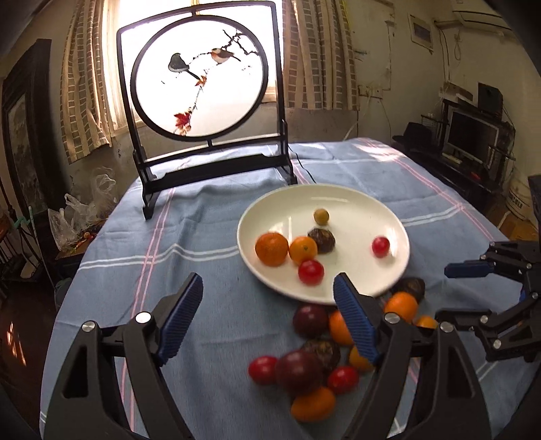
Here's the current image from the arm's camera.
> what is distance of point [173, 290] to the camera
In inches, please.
Maybe 9.4 in.
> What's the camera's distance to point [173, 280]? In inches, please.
9.8 in from the camera.
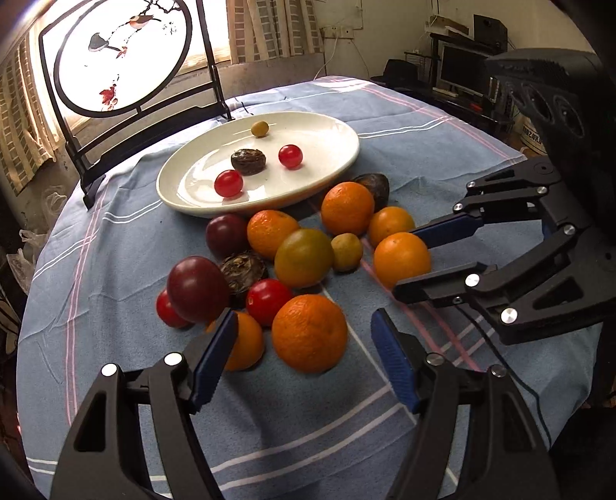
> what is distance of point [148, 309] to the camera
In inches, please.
Maybe 6.5 in.
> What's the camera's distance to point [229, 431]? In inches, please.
4.1 in from the camera.
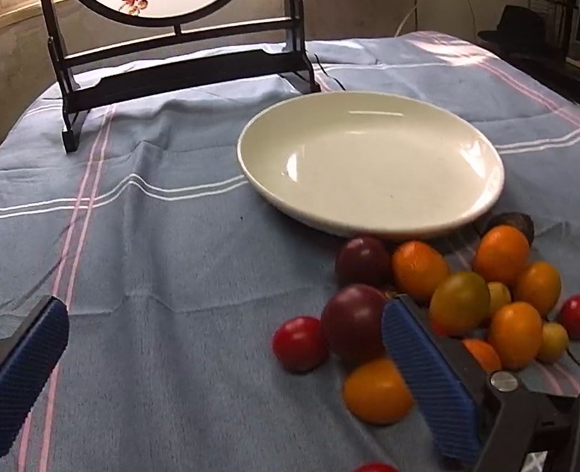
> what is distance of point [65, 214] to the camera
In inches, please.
Maybe 12.6 in.
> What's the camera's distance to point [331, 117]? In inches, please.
17.1 in from the camera.
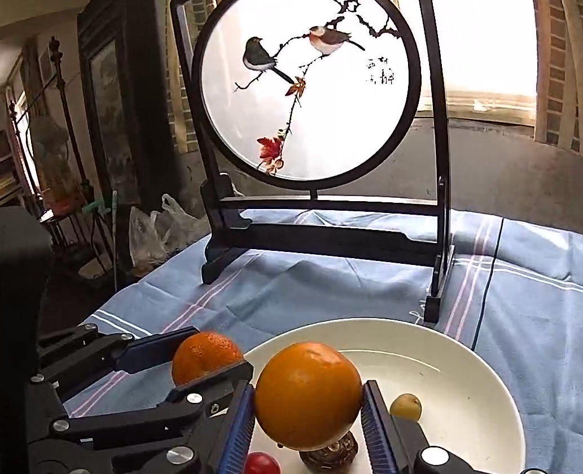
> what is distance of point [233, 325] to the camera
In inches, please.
Maybe 16.0 in.
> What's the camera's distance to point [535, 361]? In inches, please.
10.3 in from the camera.
